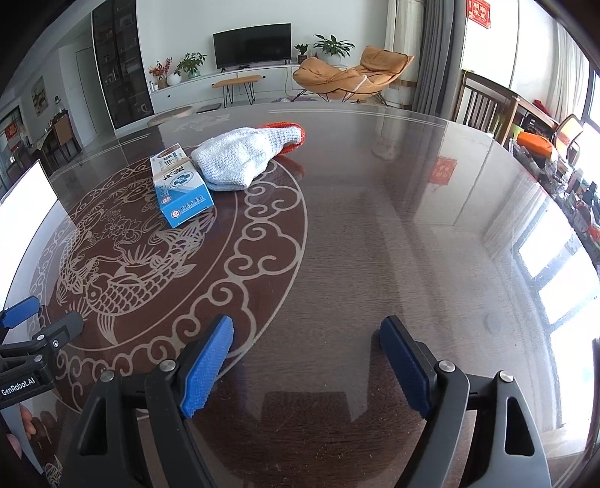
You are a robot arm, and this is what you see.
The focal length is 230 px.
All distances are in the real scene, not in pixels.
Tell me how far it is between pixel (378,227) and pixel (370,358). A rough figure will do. 10 cm
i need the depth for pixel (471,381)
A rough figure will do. 6 cm
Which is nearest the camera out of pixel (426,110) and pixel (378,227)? pixel (378,227)
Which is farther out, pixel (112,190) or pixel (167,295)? pixel (112,190)
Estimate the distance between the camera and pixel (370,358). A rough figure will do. 11 cm
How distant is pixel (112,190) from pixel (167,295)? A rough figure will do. 22 cm
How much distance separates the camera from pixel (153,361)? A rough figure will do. 11 cm
